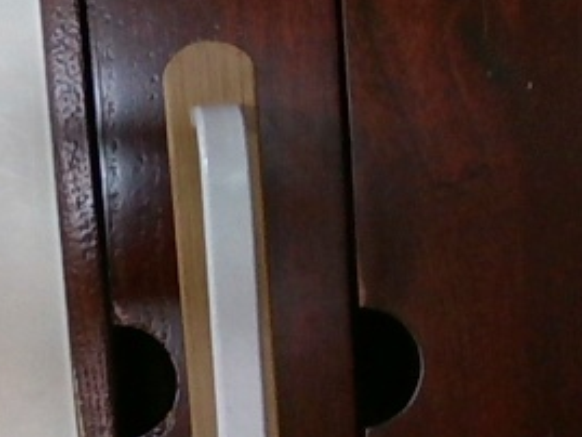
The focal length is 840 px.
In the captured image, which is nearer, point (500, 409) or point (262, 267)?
point (262, 267)

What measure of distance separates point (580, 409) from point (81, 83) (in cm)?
19.6

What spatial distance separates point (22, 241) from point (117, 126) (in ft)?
0.159

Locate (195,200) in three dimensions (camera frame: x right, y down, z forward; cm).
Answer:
(-3.0, -0.6, 26.3)

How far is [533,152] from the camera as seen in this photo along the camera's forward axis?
0.285 meters

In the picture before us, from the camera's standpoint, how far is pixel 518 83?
28.2 cm

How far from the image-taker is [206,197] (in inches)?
9.35

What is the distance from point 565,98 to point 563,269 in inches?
2.15

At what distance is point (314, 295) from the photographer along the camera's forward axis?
0.277m

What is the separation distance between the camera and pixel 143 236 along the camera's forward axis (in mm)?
268

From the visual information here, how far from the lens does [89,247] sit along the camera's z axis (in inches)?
10.41

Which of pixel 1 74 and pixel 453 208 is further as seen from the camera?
pixel 453 208

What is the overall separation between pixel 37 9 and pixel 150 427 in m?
0.141

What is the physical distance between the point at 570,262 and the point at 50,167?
170 millimetres

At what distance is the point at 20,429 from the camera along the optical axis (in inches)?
10.59

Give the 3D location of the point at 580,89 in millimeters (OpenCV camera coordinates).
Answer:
(89, -40, 286)

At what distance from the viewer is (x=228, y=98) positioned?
0.264m

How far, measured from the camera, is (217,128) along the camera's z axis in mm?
239

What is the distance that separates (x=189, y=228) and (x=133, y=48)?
0.059 meters

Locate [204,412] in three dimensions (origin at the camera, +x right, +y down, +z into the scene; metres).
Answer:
(-0.028, 0.063, 0.271)
